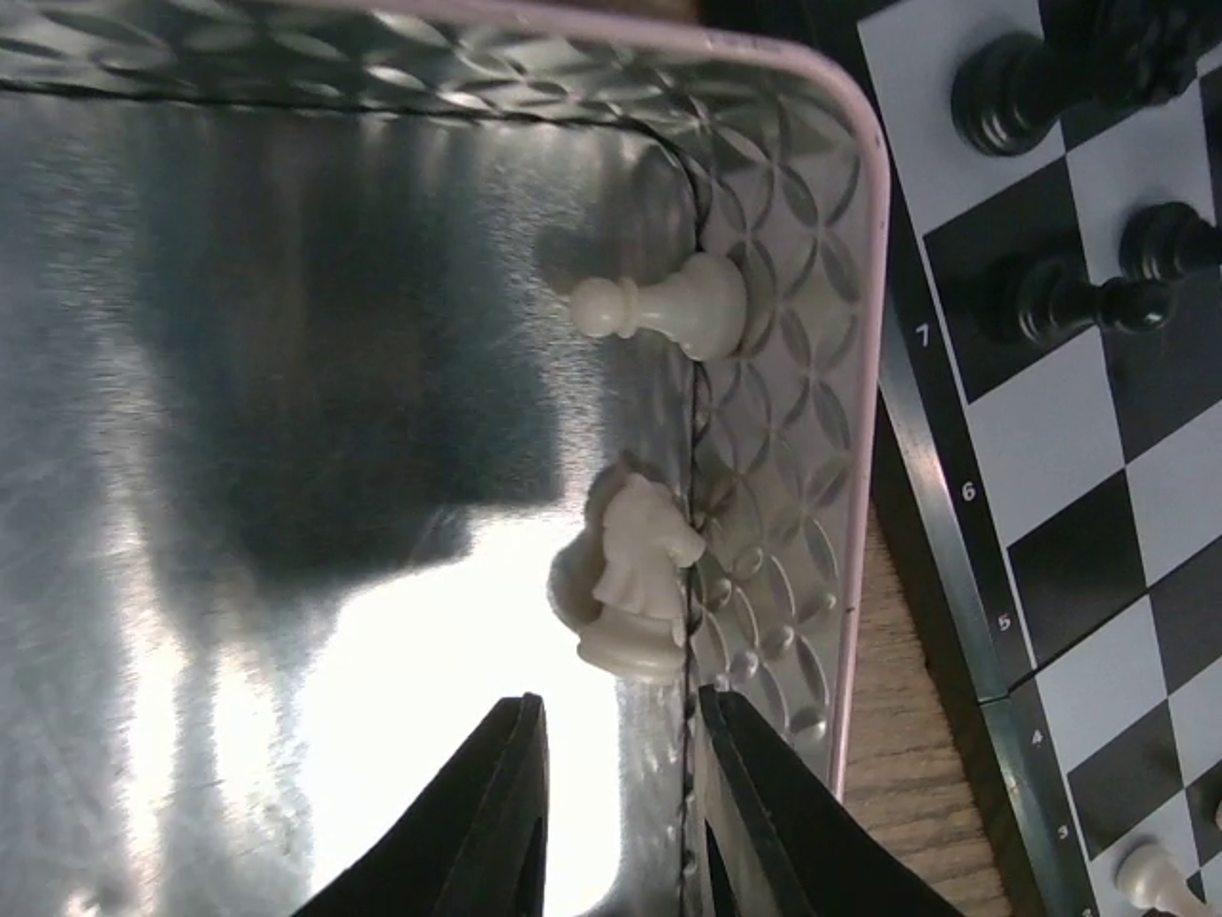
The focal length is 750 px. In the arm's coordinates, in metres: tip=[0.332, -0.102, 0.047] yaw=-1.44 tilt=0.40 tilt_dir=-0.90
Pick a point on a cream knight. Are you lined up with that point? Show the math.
Cream knight: pixel (631, 575)
Going straight down, the gripper lands at: (550, 621)
Offset right in the image ~ 0.013 m
Offset up in the image ~ 0.008 m
Image right, in the arm's axes = (cos(yaw), sin(yaw)) = (cos(-1.44), sin(-1.44)) = (0.130, -0.991)
Image up, in the arm's axes = (-sin(yaw), cos(yaw)) = (0.991, 0.130)
Move = offset right * image right + offset up * image up = 0.013 * (0.130, -0.991) + 0.008 * (0.991, 0.130) = (0.010, -0.012) m
Goal = tip + move = (0.332, -0.102) + (0.010, -0.012) = (0.342, -0.114) m
Length of the move = sqrt(0.010**2 + (-0.012)**2) = 0.016 m
Lined up (within 0.02 m)? 0.016 < 0.02, so yes
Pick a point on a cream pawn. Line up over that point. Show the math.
Cream pawn: pixel (667, 308)
Going straight down, the gripper lands at: (550, 621)
Offset right in the image ~ 0.015 m
Offset up in the image ~ 0.052 m
Image right, in the arm's axes = (cos(yaw), sin(yaw)) = (cos(-1.44), sin(-1.44)) = (0.130, -0.991)
Image up, in the arm's axes = (-sin(yaw), cos(yaw)) = (0.991, 0.130)
Move = offset right * image right + offset up * image up = 0.015 * (0.130, -0.991) + 0.052 * (0.991, 0.130) = (0.053, -0.008) m
Goal = tip + move = (0.332, -0.102) + (0.053, -0.008) = (0.385, -0.110) m
Length of the move = sqrt(0.053**2 + (-0.008)**2) = 0.054 m
Lined up before the move (within 0.02 m)? 0.054 >= 0.02, so no
